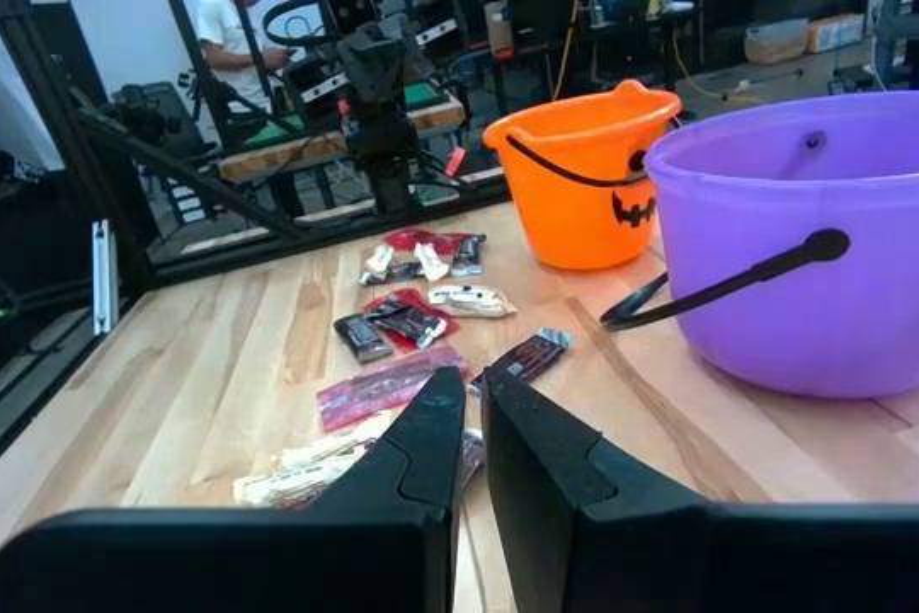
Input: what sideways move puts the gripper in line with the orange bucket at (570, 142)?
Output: It comes to 9.7 cm to the right.
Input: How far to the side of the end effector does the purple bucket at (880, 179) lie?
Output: It comes to 17.3 cm to the right.
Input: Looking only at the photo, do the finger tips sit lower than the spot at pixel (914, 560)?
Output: No.
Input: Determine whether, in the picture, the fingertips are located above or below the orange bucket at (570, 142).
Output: In the picture, the fingertips are below the orange bucket at (570, 142).
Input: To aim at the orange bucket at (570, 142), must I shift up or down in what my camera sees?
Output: It's up.
